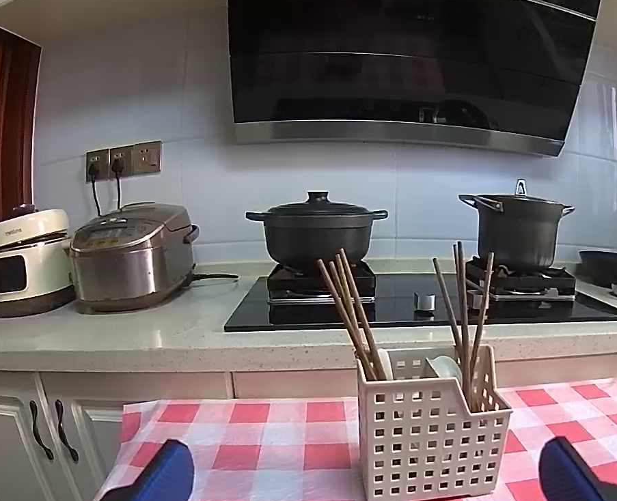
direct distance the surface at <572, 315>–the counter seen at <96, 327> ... 928mm
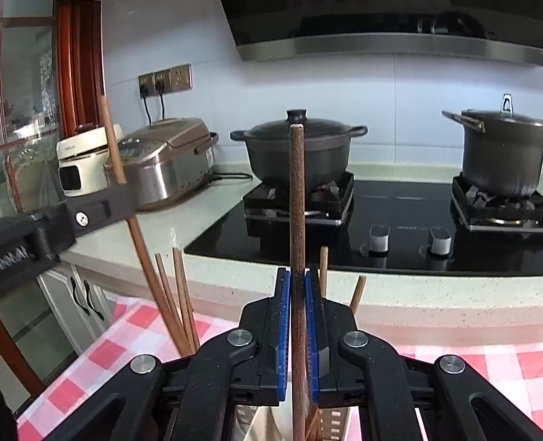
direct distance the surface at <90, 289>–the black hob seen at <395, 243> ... 727mm
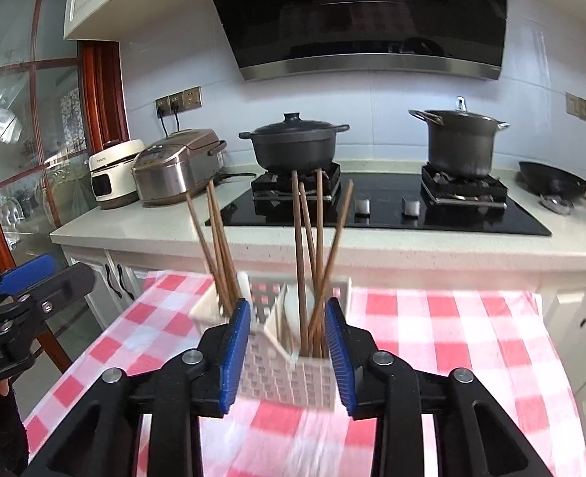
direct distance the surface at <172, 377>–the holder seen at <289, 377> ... 209mm
